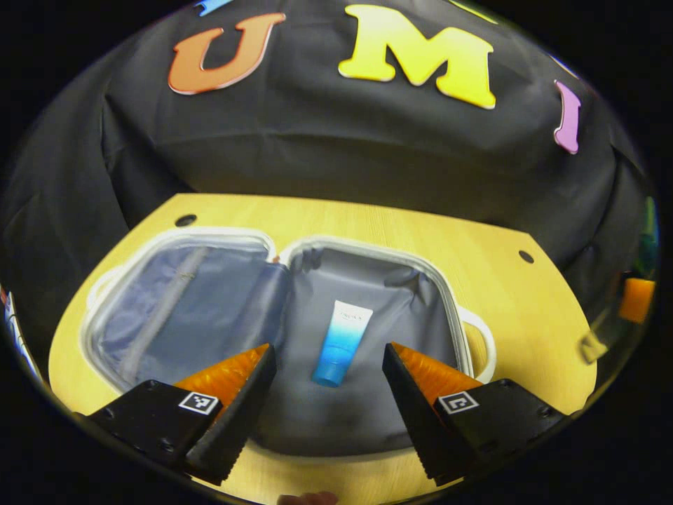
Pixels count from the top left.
point (264, 201) camera depth - 0.49 meters
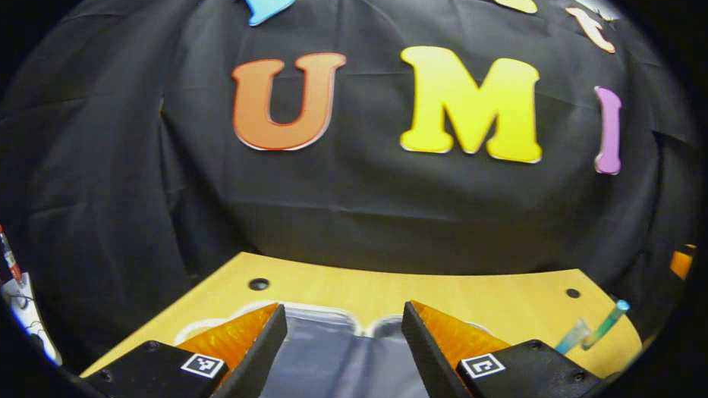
point (181, 199) camera depth - 0.56 meters
